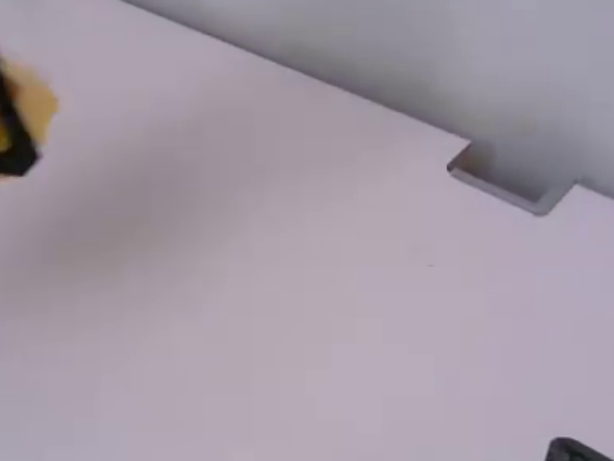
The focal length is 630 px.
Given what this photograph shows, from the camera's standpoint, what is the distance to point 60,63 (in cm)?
55.7

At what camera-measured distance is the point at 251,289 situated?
1.157 ft

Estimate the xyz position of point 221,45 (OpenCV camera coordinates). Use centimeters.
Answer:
(-7.3, -15.6, 53.1)

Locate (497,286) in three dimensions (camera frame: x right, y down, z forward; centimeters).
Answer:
(9.6, 2.9, 33.3)

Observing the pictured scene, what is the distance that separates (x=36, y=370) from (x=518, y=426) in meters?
0.25

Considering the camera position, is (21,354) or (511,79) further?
(511,79)

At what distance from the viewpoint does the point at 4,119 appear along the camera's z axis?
0.857 feet

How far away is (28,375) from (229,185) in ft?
0.56

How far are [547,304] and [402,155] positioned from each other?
0.438ft

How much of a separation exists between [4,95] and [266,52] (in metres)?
0.31

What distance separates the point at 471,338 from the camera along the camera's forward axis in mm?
314

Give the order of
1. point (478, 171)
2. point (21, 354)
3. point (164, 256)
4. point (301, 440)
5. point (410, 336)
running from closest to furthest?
point (301, 440) < point (410, 336) < point (21, 354) < point (164, 256) < point (478, 171)

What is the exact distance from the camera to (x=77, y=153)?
46.4 cm

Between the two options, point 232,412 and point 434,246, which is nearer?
point 232,412

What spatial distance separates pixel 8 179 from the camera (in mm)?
456

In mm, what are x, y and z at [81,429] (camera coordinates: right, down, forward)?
(-115, 102, 308)

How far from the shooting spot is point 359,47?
1.505 ft

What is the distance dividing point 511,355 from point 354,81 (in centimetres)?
25.4

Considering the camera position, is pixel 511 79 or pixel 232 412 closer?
pixel 232 412

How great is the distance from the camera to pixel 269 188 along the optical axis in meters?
0.41

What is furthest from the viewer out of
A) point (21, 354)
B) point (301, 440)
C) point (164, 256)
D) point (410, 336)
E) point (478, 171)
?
point (478, 171)

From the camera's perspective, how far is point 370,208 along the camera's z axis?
0.38 m

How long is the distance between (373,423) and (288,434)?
3.9 centimetres
